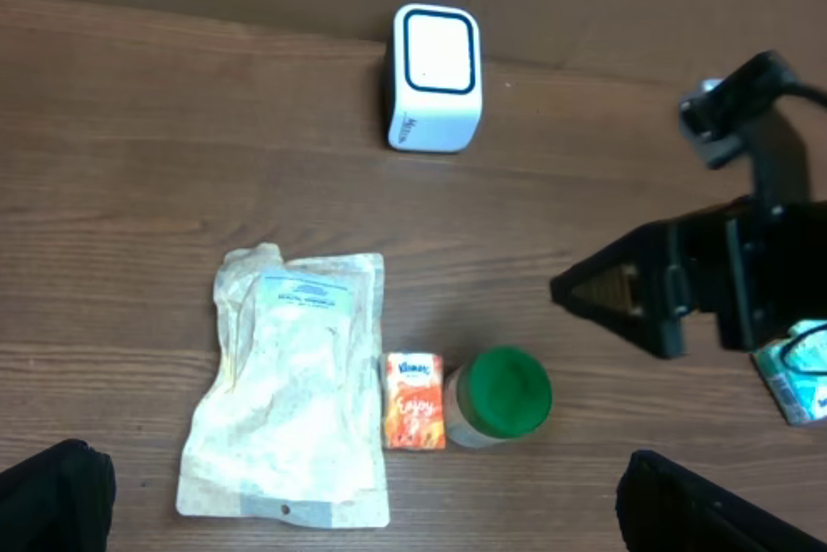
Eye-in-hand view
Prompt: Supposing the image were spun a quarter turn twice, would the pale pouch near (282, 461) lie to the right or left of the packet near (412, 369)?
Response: right

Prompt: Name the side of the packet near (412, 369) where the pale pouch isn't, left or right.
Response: right

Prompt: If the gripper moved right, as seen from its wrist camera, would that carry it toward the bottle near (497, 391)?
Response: yes

